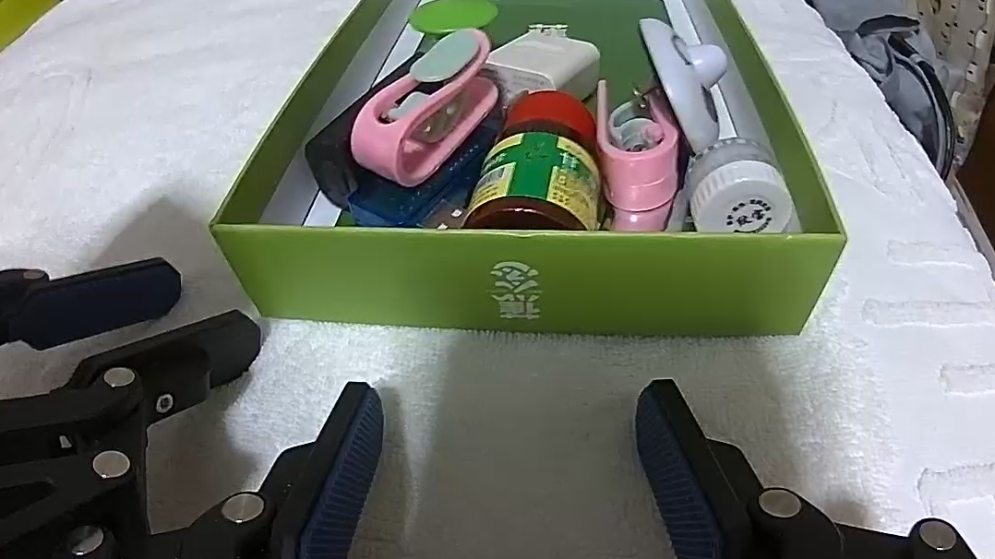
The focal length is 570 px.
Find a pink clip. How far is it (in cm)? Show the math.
Position in the image: (638, 176)
Opposite edges: (599, 155), (677, 155)
Size in pixels = 677 − 599 = 78 px
Actual size ≈ 2.0 cm
Depth = focal length × actual size / size in pixels = 570 × 2.0 / 78 = 14.6 cm
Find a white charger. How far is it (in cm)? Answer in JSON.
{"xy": [545, 59], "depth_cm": 18.4}
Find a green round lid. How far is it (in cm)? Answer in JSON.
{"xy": [449, 14], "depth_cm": 20.2}
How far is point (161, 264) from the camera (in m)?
0.149
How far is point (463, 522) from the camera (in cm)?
10.8
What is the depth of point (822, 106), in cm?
20.0
